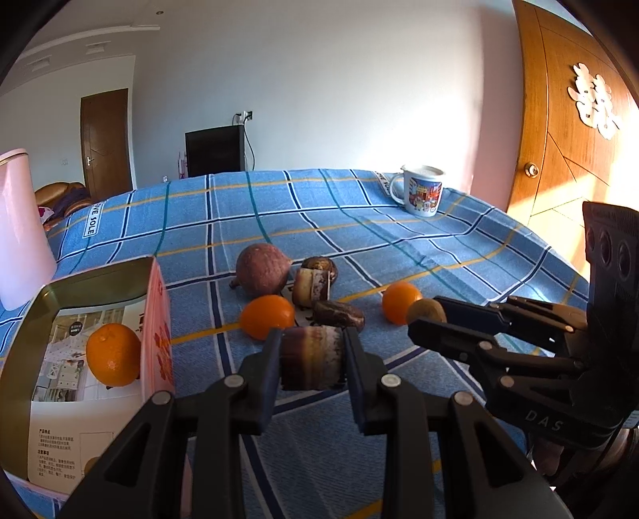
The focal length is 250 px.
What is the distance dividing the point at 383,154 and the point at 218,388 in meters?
1.316

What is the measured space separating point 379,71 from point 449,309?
1.336m

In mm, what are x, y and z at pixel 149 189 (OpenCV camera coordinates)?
(-303, -156, 361)

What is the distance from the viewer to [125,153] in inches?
111.83

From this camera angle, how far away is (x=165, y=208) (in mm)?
352

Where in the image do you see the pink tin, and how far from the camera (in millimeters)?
[158,335], 132 millimeters

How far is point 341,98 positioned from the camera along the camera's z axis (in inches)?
42.99

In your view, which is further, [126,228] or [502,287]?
[126,228]

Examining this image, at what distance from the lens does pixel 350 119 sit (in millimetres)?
1135

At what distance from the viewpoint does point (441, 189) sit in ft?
1.421

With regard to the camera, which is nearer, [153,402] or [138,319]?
[153,402]

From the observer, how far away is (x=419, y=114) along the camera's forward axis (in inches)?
36.57

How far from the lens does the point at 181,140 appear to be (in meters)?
2.030

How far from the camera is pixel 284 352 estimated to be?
4.20 inches

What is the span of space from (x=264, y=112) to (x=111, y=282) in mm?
1657

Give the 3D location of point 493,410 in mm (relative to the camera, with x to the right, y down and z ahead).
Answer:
(78, 59, 71)

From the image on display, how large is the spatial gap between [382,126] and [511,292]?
1136 mm

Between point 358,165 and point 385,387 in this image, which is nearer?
point 385,387
